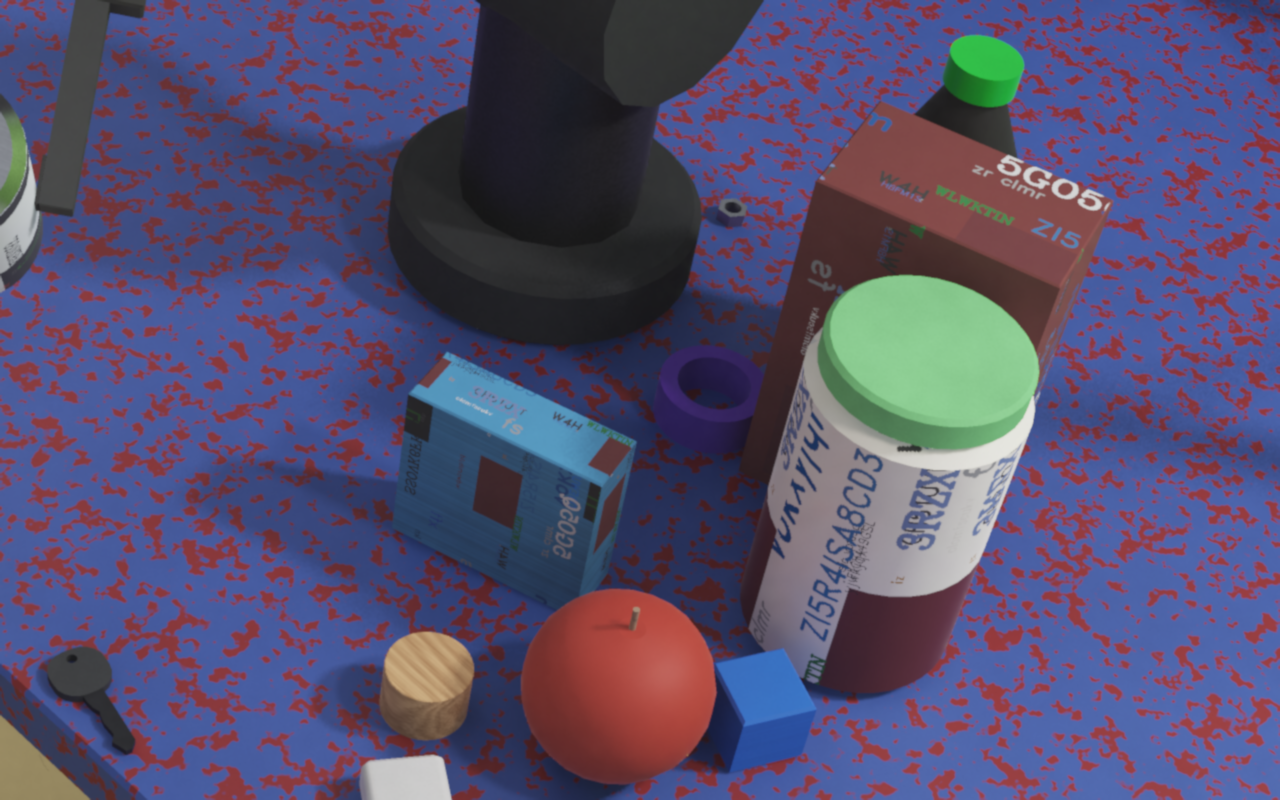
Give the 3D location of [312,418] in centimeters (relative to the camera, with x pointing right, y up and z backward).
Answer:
(-13.6, -0.8, -95.9)

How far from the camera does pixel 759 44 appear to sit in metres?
1.21

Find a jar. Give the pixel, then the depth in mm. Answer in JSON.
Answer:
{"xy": [888, 481], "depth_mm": 811}

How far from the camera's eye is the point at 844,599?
0.86 meters

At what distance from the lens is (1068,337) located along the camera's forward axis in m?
1.07

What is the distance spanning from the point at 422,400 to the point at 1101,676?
0.29 metres

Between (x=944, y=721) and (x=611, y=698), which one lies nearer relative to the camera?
(x=611, y=698)

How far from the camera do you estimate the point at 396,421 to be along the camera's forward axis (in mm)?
965

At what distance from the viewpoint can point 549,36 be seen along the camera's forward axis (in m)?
0.91

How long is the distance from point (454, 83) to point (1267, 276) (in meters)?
0.41

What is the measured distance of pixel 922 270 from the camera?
0.87m

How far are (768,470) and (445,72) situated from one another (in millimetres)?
303

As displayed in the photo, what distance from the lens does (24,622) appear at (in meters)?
0.86

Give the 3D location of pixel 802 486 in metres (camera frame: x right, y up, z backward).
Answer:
(0.059, -0.032, -0.841)

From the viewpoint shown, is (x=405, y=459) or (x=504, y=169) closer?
(x=405, y=459)

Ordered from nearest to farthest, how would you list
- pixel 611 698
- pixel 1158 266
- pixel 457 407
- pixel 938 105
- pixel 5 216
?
pixel 5 216 → pixel 611 698 → pixel 457 407 → pixel 938 105 → pixel 1158 266

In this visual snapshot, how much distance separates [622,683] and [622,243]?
10.63 inches

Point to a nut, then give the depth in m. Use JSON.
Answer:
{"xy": [731, 212], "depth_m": 1.100}

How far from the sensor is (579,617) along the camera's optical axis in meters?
0.82
